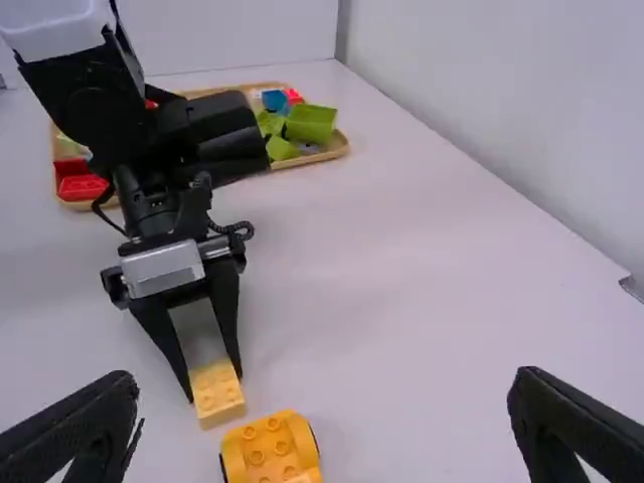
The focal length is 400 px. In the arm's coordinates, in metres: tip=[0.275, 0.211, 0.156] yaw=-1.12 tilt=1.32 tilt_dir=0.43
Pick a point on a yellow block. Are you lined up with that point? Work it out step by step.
Yellow block: at (219, 403)
Spot straight below the gripper: below the image
Error right in the image ≈ -0.062 m
Error up in the image ≈ 0.088 m
Image right, in the arm's axes = (cos(yaw), sin(yaw)) = (cos(-1.12), sin(-1.12)) = (0.436, -0.900)
Image up, in the arm's axes = (-sin(yaw), cos(yaw)) = (0.900, 0.436)
Move = error right × image right + error up × image up = -0.062 × (0.436, -0.900) + 0.088 × (0.900, 0.436) = (0.052, 0.094) m
Goal = tip + move = (0.275, 0.211) + (0.052, 0.094) = (0.327, 0.305) m
Length of the move = √(0.052² + 0.094²) = 0.107 m
Lined up (within 0.02 m)? 0.107 ≥ 0.02, so no
